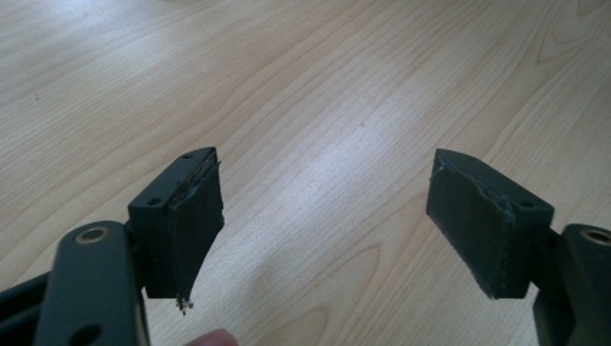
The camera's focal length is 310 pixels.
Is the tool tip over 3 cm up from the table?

yes

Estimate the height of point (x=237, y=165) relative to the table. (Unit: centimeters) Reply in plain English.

Its height is 0.0 cm.

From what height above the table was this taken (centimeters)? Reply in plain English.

The camera is at 15.3 cm.

